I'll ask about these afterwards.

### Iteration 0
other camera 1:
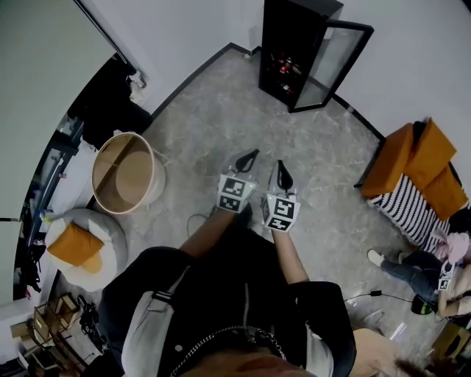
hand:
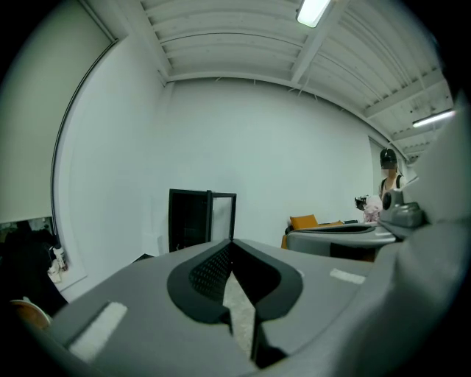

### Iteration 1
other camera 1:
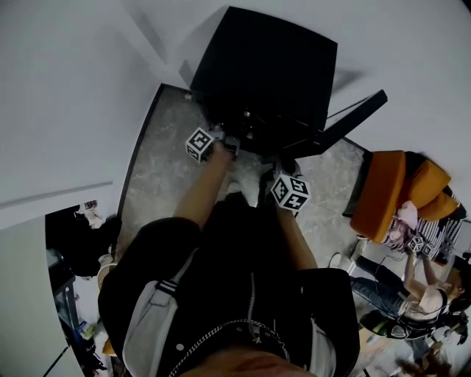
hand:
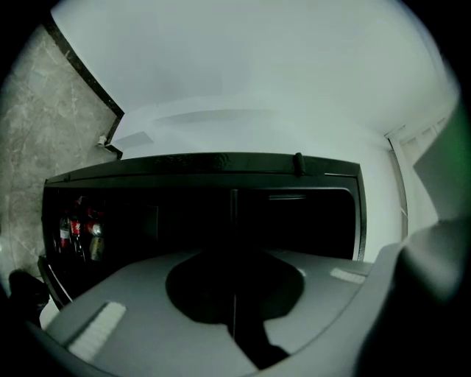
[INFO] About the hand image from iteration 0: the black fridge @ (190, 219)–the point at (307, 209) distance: 5 ft.
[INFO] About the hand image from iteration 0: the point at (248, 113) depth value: 4 ft.
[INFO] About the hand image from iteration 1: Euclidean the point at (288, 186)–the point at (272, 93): 2 ft.
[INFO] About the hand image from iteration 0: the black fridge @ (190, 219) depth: 4 ft.
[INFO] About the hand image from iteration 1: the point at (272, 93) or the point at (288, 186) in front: The point at (288, 186).
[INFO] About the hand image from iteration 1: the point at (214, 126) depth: 2 ft.
